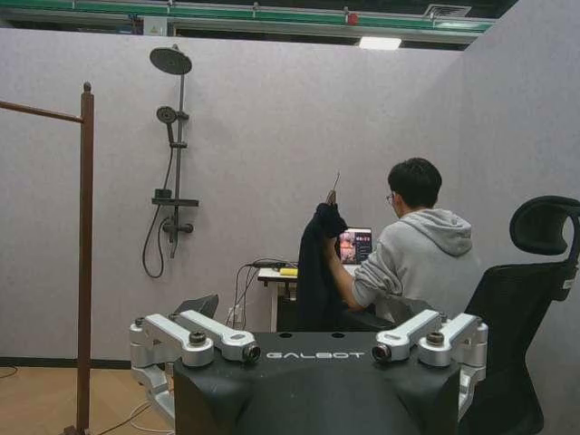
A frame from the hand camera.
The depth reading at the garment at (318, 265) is 1.22m.
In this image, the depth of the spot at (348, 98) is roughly 2.22m.
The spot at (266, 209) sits 2.23m from the camera.
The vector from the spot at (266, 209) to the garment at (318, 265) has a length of 1.05m.
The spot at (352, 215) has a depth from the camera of 2.23m.
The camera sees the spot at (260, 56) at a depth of 2.21m.
